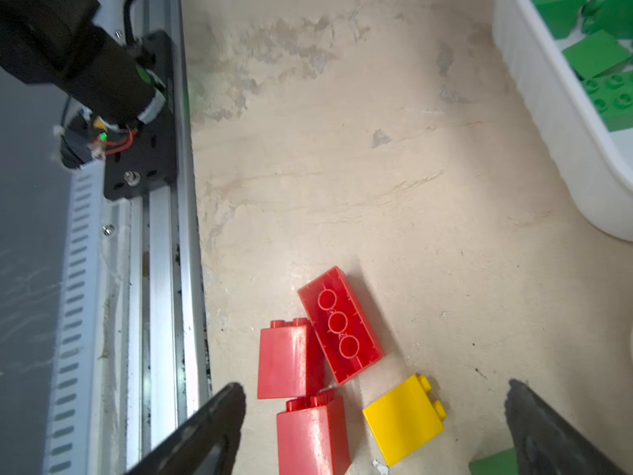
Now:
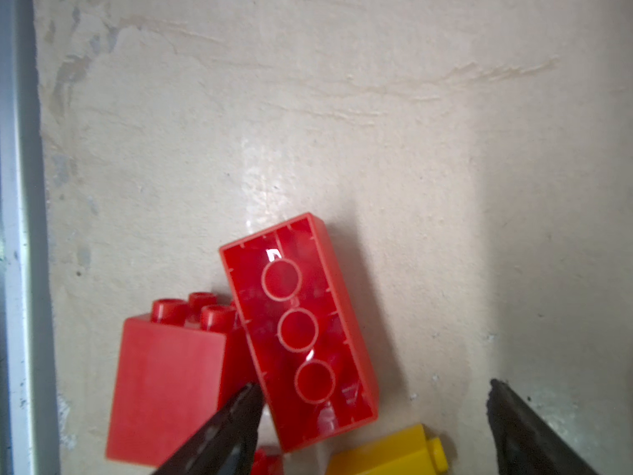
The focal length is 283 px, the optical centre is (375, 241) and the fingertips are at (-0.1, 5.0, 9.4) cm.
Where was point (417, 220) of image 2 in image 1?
[391, 261]
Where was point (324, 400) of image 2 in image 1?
[355, 355]
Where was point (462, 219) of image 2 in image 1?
[414, 255]
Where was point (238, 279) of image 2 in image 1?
[306, 303]
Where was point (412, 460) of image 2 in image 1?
[412, 389]
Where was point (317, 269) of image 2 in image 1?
[344, 292]
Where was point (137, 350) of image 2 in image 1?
[267, 343]
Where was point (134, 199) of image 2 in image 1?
[248, 284]
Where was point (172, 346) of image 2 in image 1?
[282, 337]
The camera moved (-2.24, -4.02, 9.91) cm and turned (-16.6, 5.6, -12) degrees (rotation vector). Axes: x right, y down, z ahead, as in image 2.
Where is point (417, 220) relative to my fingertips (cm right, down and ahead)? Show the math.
In image 1: (391, 261)
Lens distortion: small
Without the rotation = (391, 261) rotated by (16.6, -5.6, 12) degrees = (368, 179)
Shift in x = 368 - 417 = -49 px
Pixels from centre = 368 - 375 = -7 px
Depth = (focal length * move right - pixels from centre * move ahead) / shift = (283 * (-2.24) - (-7) * 9.91) / (-49) = (-633.92 - (-69.37)) / (-49) = -564.55 / (-49) = 11.5 cm
Right of the camera = (x - centre x) * depth / focal length = (417 - 375) * 11.5 / 283 = 1.7 cm
Down from the camera = (y - centre y) * depth / focal length = (220 - 241) * 11.5 / 283 = -0.9 cm
Offset = (right, down, depth) - fingertips = (1.7, -0.9, 11.5) - (-0.1, 5.0, 9.4) = (1.8, -5.9, 2.1) cm
Between the fingers? no
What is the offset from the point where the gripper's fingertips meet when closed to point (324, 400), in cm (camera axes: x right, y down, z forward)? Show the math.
In image 1: (355, 355)
Lens distortion: small
Without the rotation = (355, 355) rotated by (16.6, -5.6, 12) degrees = (315, 260)
Shift in y = 260 - 400 = -140 px
Pixels from centre = 260 - 241 = 19 px
Depth = (focal length * move down - pixels from centre * move ahead) / shift = (283 * (-4.02) - 19 * 9.91) / (-140) = (-1137.66 - 188.29) / (-140) = -1325.95 / (-140) = 9.5 cm
Right of the camera ≈ -1.7 cm
Down from the camera ≈ 5.0 cm
Offset = (right, down, depth) - fingertips = (-1.7, 5.0, 9.5) - (-0.1, 5.0, 9.4) = (-1.6, 0.0, 0.1) cm
Between the fingers? yes
